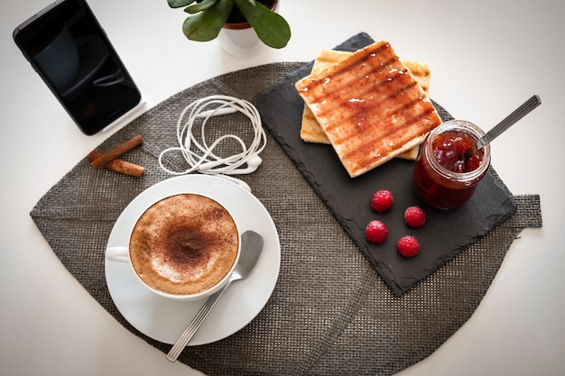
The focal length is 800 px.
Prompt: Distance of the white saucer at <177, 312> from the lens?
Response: about 66.3 cm

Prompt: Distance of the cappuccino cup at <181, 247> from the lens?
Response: about 63.9 cm

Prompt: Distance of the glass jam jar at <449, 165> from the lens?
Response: about 67.8 cm

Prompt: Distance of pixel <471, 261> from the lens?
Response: about 70.4 cm

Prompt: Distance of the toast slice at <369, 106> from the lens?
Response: about 72.7 cm

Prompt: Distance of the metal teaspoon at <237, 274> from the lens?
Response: about 66.7 cm

